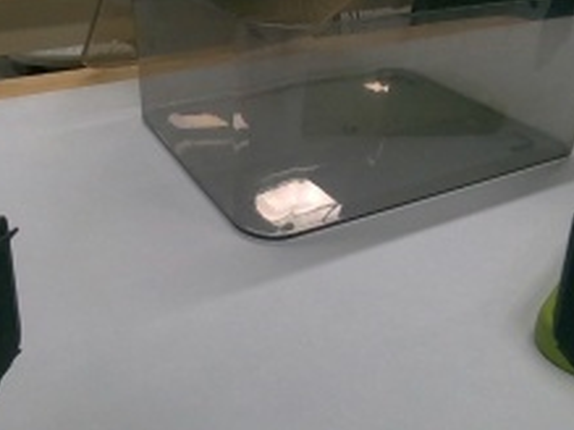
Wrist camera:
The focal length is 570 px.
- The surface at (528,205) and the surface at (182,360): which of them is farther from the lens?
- the surface at (528,205)
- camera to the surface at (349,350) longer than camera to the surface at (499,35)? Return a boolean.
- false
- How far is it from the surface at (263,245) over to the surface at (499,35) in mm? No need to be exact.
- around 141 mm
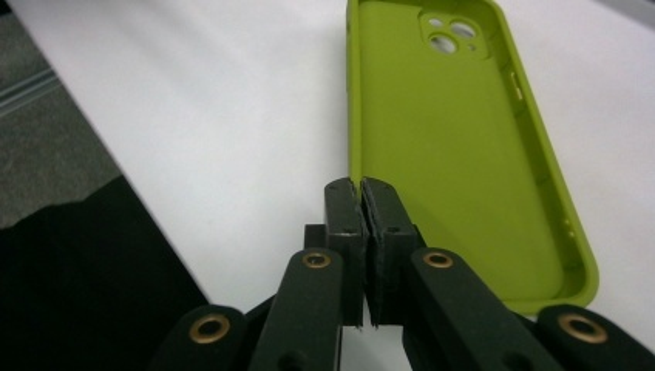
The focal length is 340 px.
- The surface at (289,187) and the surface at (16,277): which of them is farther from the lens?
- the surface at (16,277)
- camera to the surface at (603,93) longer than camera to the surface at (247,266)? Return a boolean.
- true
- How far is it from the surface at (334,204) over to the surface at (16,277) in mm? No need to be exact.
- around 225 mm
